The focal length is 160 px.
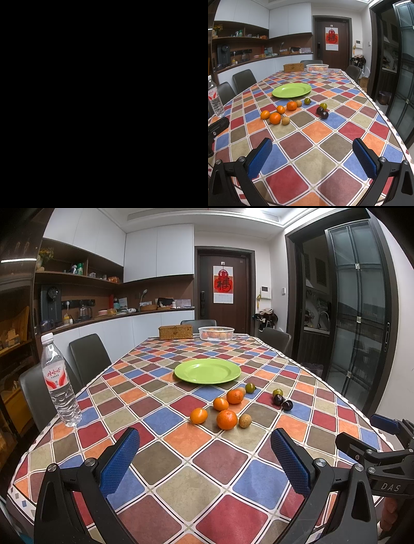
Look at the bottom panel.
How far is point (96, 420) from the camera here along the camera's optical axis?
30.8cm

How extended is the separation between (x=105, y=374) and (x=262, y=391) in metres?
0.59

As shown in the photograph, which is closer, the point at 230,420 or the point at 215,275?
the point at 230,420

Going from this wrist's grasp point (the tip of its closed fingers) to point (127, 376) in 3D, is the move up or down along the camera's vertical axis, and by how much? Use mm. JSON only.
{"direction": "up", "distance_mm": 64}

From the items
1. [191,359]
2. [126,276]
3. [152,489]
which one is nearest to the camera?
[152,489]

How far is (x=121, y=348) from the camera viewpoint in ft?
5.44

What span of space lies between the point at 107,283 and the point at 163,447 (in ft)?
7.51

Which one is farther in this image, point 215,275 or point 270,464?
point 215,275

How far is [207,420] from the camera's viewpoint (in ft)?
1.06

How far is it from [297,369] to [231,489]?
578 millimetres

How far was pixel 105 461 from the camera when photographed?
6.5 centimetres

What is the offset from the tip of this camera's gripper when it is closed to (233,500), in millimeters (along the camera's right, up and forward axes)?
(37, -119, 36)

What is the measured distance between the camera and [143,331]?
205.5cm

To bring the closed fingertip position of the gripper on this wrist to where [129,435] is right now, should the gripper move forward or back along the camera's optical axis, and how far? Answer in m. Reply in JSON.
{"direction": "back", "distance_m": 0.036}

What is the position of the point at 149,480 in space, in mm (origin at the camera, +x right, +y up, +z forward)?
(-82, -143, 191)

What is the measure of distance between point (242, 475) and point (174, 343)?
3.085 ft

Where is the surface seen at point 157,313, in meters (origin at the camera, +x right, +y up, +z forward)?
(-0.651, 0.977, 1.971)

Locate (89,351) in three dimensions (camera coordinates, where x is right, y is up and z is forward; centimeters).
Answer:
(-87.4, 24.2, 95.9)

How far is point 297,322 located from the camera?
1.80 m

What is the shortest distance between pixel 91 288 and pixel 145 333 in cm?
105.5

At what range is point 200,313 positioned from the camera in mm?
2426

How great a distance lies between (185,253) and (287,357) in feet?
6.49

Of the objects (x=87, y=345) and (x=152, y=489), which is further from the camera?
(x=87, y=345)

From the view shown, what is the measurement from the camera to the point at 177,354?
774 millimetres

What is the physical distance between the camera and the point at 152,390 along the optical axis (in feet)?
1.44

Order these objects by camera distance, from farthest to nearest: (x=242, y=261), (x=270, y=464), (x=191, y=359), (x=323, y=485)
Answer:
(x=242, y=261), (x=191, y=359), (x=270, y=464), (x=323, y=485)

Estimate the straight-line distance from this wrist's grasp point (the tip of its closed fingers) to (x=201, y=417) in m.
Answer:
0.18
